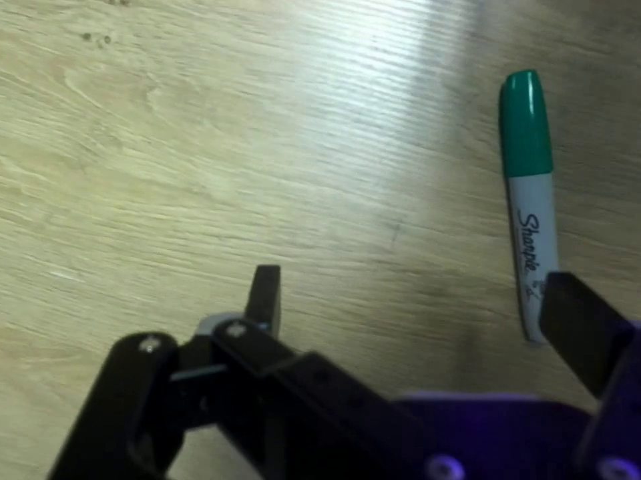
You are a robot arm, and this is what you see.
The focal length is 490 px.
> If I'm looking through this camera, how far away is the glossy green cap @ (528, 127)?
approximately 23.7 centimetres
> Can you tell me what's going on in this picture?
A black robotic gripper is positioned over a wood-look surface, with a green-capped Sharpie marker lying near one of its fingers.
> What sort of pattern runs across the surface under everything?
It has a light wood-grain pattern with fine streaks and a few small dark spots.
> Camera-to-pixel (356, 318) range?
approximately 26.8 centimetres
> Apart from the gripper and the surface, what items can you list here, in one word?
Marker
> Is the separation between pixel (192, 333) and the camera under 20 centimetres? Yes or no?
no
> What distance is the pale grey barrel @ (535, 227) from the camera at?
approximately 23.9 centimetres
